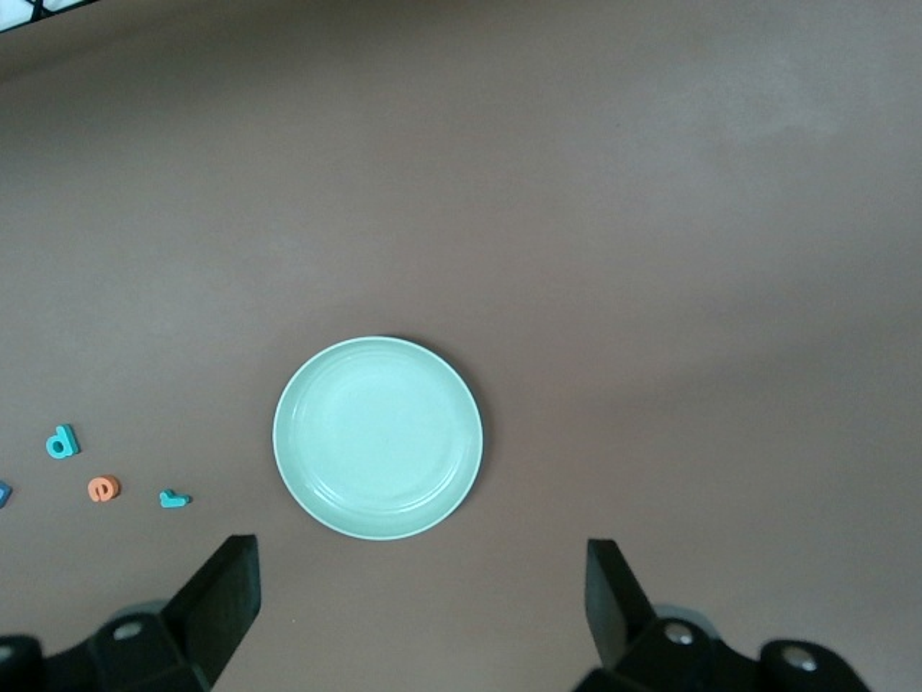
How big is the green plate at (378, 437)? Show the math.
True span ≈ 20.0 cm
Opposite edges: (272, 438), (483, 438)
Span in the image = 483 - 272 = 211 px
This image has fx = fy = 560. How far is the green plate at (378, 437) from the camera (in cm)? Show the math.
Depth = focal length × true span / span in the image = 560 × 20.0 / 211 = 53.1 cm
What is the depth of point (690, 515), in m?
0.56
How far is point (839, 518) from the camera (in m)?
0.56
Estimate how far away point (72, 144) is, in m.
0.52
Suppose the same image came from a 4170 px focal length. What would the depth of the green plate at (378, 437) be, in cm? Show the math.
Depth = focal length × true span / span in the image = 4170 × 20.0 / 211 = 395.3 cm
